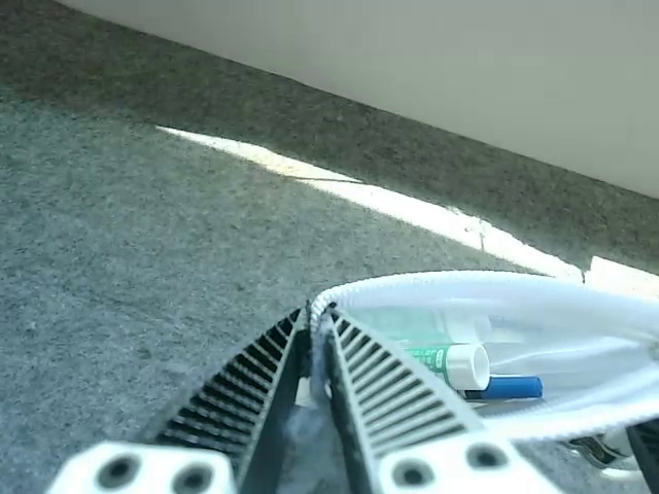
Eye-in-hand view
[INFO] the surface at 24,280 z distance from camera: 31.5 centimeters
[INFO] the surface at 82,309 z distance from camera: 31.2 centimeters
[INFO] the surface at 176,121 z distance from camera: 42.1 centimeters
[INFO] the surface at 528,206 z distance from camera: 45.3 centimeters
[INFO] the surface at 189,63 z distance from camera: 46.8 centimeters
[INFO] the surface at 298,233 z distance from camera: 38.1 centimeters
